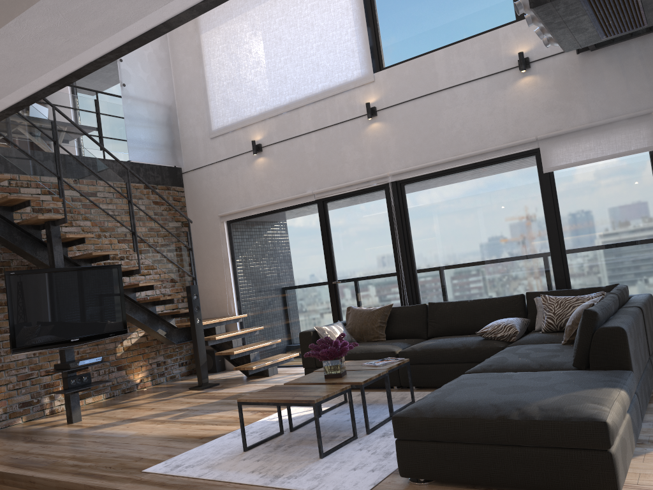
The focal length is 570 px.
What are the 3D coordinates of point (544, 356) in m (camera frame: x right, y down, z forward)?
(1.41, 0.67, 3.66)

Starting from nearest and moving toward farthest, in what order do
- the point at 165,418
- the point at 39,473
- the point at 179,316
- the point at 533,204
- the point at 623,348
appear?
1. the point at 623,348
2. the point at 39,473
3. the point at 165,418
4. the point at 533,204
5. the point at 179,316

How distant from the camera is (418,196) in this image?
6.27 m

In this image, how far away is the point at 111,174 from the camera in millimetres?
6080

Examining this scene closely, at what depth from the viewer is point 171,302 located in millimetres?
6672

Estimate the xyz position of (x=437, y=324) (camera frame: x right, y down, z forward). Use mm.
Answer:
(1081, 691, 5525)

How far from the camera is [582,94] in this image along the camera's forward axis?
5.22m

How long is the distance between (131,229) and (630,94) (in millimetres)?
5103

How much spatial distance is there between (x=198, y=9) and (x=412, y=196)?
11.9 feet

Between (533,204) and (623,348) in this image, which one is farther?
(533,204)

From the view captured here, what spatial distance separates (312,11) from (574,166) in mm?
3614

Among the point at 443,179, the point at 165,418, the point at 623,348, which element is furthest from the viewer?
the point at 443,179

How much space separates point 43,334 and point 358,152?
3.80 m

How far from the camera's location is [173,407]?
5657 millimetres

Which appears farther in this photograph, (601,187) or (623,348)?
(601,187)

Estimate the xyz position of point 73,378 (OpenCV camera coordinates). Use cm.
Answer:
(-244, 120, 546)

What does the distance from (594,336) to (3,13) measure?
330cm

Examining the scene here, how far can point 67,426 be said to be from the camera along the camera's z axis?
5.41 meters

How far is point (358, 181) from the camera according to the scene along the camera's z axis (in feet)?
21.4

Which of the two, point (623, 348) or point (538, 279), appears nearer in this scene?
point (623, 348)

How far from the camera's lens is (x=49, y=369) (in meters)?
6.21

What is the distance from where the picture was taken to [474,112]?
228 inches

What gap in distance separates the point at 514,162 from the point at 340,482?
3.90 metres
